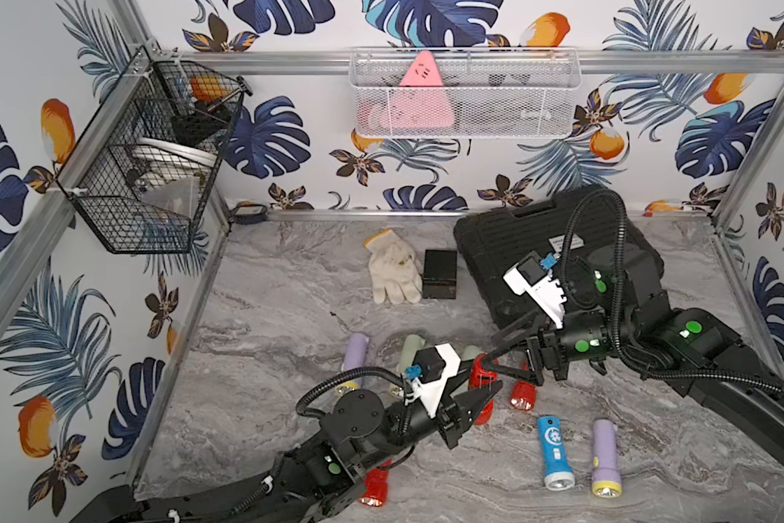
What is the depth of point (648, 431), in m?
0.91
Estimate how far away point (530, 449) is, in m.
0.89
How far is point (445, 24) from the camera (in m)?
0.92
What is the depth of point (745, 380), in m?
0.49
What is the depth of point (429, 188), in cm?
122.6
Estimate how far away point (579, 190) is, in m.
1.23
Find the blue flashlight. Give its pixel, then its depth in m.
(557, 463), 0.849 m
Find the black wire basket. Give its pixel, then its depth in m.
(139, 176), 0.860 m
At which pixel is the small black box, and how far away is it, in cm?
(439, 266), 109.9 cm
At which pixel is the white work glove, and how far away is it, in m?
(396, 272), 1.124 m
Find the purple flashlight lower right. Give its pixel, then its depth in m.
(605, 481), 0.834 m
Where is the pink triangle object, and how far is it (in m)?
(411, 107), 0.897 m
